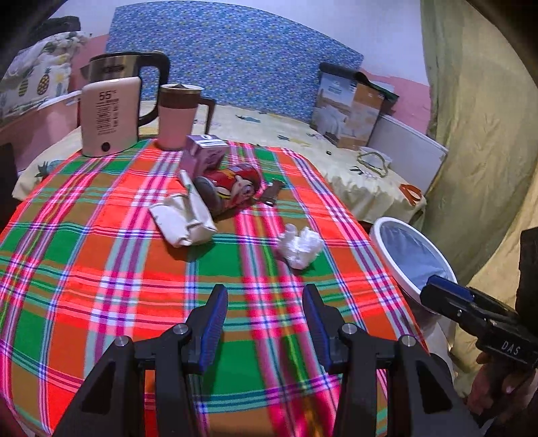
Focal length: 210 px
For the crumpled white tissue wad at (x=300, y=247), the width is 0.045 meters.
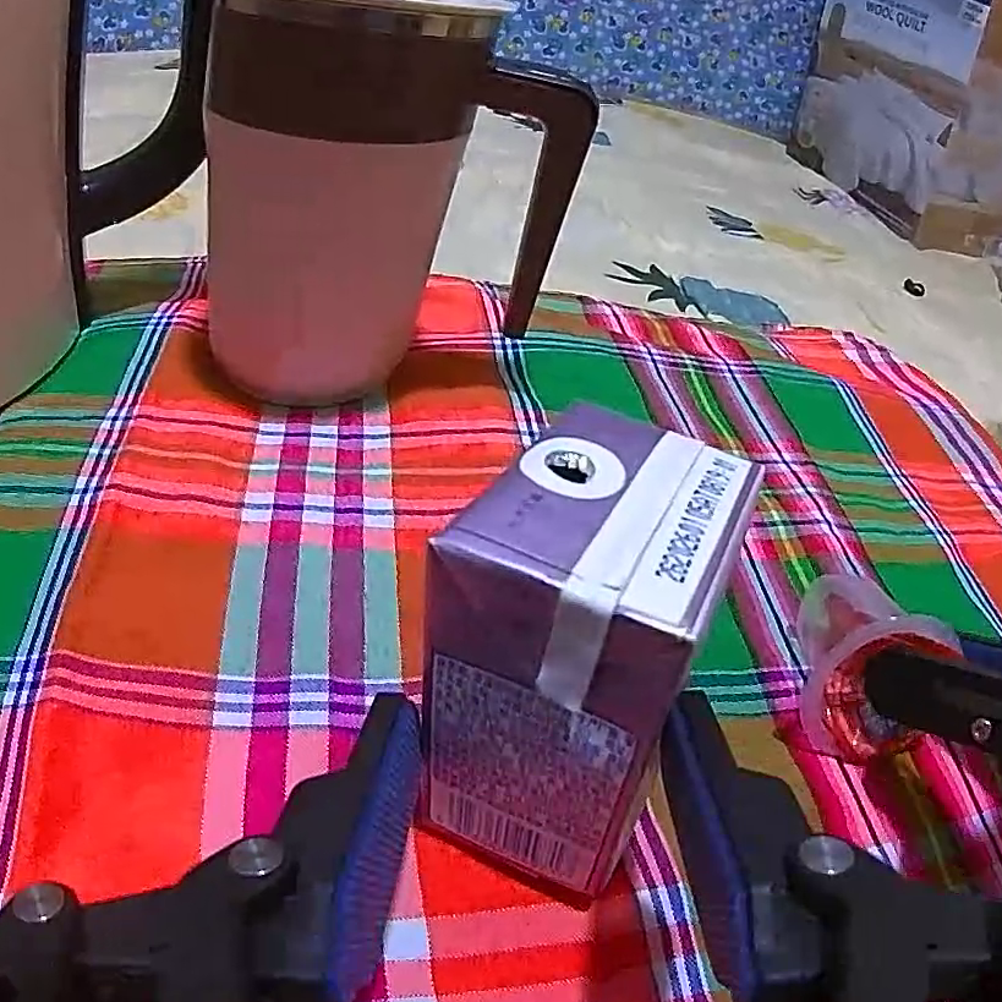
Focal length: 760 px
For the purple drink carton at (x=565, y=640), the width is 0.038 meters.
